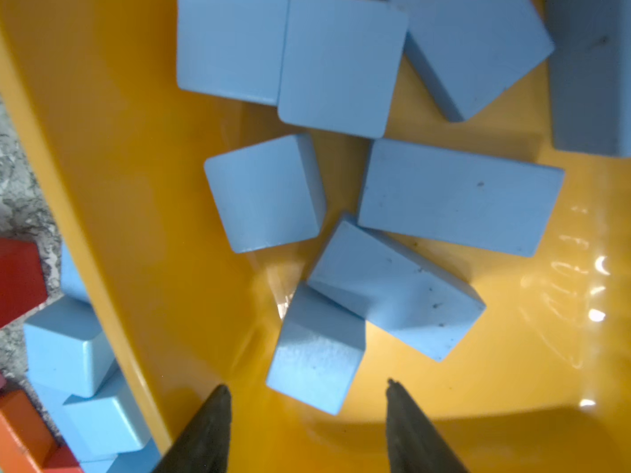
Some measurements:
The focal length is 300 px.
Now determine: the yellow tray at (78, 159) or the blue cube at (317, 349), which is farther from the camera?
the blue cube

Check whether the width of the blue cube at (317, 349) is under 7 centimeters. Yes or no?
yes

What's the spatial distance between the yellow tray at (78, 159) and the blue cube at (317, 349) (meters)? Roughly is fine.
about 0.09 meters

